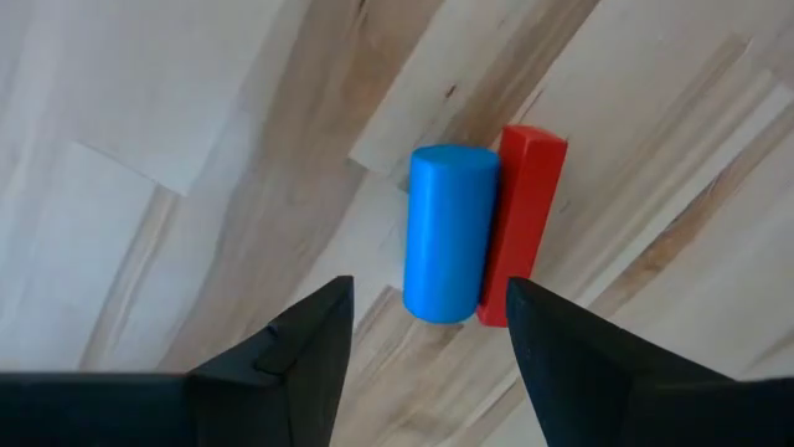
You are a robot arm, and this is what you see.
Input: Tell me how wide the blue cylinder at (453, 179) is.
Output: 29 millimeters.
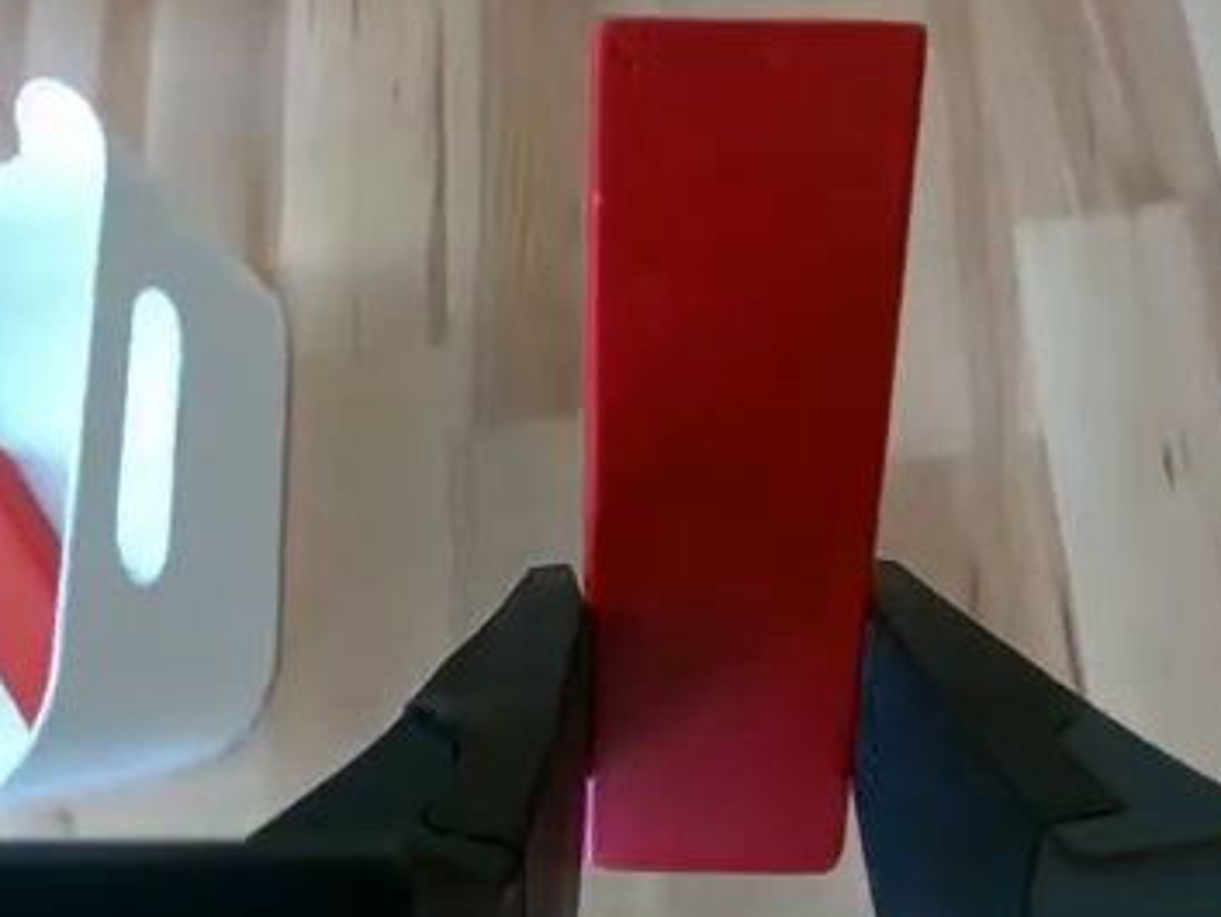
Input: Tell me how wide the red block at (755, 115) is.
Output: 23 millimeters.
